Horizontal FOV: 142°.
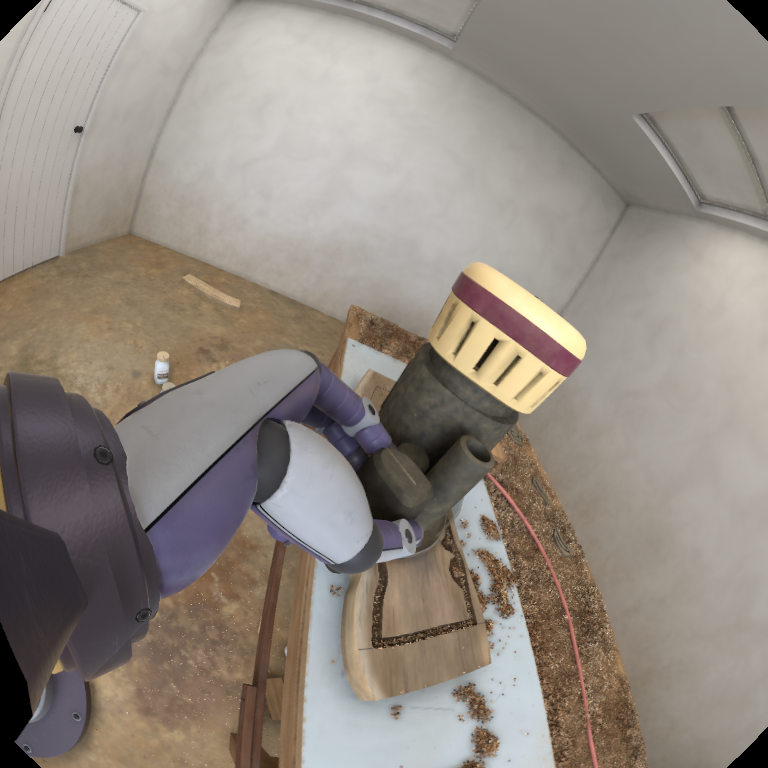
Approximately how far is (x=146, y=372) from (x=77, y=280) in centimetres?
117.6

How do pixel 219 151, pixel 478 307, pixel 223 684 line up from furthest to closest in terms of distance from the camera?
1. pixel 219 151
2. pixel 223 684
3. pixel 478 307

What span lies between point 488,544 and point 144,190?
364.3 centimetres

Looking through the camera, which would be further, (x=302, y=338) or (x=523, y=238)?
(x=523, y=238)

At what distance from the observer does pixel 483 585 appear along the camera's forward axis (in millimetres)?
321

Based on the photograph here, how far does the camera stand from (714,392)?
44.58 inches

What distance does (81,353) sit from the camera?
1015 mm

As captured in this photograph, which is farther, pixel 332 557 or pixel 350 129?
pixel 350 129

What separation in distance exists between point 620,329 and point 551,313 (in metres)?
2.69

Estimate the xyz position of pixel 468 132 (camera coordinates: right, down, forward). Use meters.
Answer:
(0.712, -2.119, 1.942)

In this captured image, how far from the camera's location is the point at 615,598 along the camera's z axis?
1.23 m

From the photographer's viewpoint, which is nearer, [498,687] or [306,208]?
[498,687]

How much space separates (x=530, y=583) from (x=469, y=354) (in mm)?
395

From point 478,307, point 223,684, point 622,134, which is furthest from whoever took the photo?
point 622,134

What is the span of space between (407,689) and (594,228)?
138.95 inches

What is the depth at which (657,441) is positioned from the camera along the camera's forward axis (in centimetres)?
146.1

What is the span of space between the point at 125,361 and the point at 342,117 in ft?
7.81

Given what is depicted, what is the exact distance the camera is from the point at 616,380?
6.434ft

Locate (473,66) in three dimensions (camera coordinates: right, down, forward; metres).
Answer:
(0.746, -2.646, 1.528)

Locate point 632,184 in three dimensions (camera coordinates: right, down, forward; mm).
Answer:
(2289, -1837, 1773)

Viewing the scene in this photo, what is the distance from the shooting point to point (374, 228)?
2.42 meters

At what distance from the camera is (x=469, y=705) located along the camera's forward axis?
0.18m

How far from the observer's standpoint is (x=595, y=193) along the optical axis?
214.6cm
